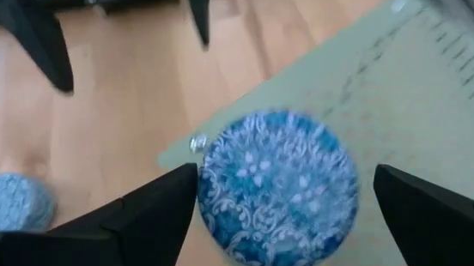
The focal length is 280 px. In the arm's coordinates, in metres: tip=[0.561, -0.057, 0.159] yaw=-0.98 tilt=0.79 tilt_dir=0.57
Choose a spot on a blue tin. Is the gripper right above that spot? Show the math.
Blue tin: at (277, 190)
Where the gripper would land: (290, 177)
Offset right in the image ≈ -0.006 m
Offset up in the image ≈ -0.008 m
Image right, in the arm's axes = (cos(yaw), sin(yaw)) = (cos(-0.98), sin(-0.98)) = (0.557, -0.830)
Image up, in the arm's axes = (-sin(yaw), cos(yaw)) = (0.830, 0.557)
Move = offset right · image right + offset up · image up = -0.006 · (0.557, -0.830) + (-0.008) · (0.830, 0.557) = (-0.010, 0.001) m
Target = tip + move = (0.561, -0.057) + (-0.010, 0.001) = (0.551, -0.056) m
Distance to move = √((-0.010)² + 0.001²) = 0.010 m
Lined up (within 0.02 m)? 0.010 < 0.02, so yes
